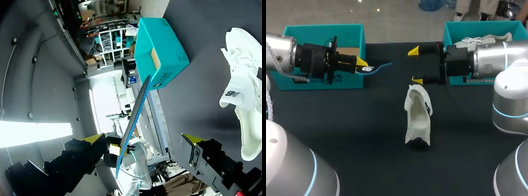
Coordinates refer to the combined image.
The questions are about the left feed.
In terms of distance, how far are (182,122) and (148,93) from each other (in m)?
0.707

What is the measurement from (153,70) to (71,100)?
14.820 feet

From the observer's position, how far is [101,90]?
15.096 feet

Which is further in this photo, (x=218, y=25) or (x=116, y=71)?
(x=116, y=71)

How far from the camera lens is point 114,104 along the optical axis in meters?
4.501

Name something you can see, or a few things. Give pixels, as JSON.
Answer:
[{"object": "insole", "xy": [135, 116]}]

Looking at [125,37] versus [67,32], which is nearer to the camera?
[67,32]

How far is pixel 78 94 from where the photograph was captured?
15.071 feet

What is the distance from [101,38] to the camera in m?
2.922

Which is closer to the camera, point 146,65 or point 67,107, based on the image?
point 146,65

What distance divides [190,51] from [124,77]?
11.705ft

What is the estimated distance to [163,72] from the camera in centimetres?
41.9

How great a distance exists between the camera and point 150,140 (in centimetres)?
170.1

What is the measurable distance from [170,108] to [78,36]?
11.662ft

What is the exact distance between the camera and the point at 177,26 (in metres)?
0.352

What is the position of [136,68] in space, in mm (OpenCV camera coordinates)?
(78, -425, 1474)

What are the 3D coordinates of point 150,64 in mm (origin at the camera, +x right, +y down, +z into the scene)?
(144, -255, 748)

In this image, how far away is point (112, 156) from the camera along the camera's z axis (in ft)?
0.944
